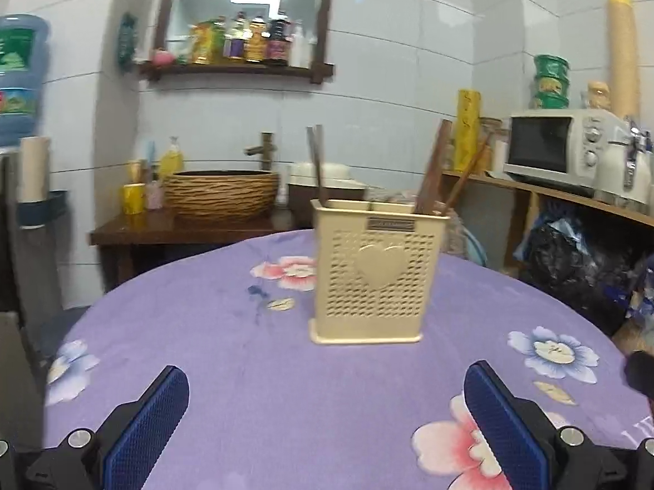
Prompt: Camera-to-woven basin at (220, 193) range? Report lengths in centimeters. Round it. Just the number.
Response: 89

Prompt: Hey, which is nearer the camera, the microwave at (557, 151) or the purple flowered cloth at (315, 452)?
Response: purple flowered cloth

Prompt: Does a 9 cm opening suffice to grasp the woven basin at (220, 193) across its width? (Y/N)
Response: N

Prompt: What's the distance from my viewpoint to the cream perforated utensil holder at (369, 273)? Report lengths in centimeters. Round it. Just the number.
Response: 36

